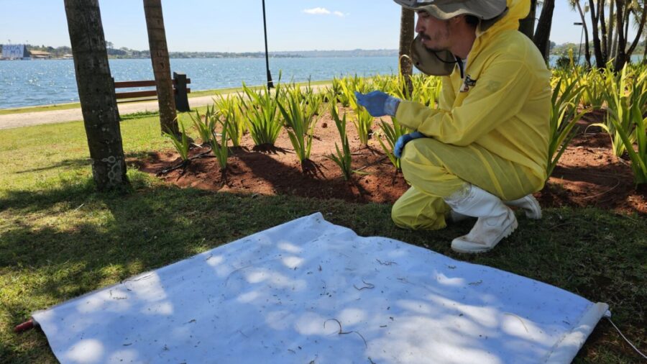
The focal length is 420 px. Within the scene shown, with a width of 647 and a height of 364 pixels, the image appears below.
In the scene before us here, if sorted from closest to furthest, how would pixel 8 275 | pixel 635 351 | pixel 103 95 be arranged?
1. pixel 635 351
2. pixel 8 275
3. pixel 103 95

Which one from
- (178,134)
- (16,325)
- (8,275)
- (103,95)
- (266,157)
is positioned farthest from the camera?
(178,134)

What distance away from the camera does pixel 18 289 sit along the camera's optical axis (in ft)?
5.85

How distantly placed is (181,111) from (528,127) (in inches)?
301

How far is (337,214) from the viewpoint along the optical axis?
2.45 metres

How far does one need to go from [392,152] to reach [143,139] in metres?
3.50

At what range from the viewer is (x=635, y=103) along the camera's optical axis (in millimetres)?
2059

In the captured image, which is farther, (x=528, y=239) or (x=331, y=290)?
(x=528, y=239)

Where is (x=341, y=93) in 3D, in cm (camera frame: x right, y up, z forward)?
(25, 127, 596)

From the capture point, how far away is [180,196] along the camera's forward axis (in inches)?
113

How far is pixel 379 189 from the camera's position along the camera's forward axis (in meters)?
2.78

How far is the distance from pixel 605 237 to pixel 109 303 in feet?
7.17

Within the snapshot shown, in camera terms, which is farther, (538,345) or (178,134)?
(178,134)

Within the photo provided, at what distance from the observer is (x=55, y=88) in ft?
114

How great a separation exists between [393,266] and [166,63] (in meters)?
3.64

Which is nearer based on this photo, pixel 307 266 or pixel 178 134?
pixel 307 266

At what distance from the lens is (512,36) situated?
5.64 feet

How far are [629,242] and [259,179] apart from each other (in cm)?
225

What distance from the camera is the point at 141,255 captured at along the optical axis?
205 centimetres

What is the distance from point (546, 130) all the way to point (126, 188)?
2.64 meters

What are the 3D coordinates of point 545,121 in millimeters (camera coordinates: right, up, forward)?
(1001, 271, 1877)

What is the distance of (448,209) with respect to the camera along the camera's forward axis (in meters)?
2.26

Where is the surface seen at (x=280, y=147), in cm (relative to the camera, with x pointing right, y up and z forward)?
(-40, 31, 382)
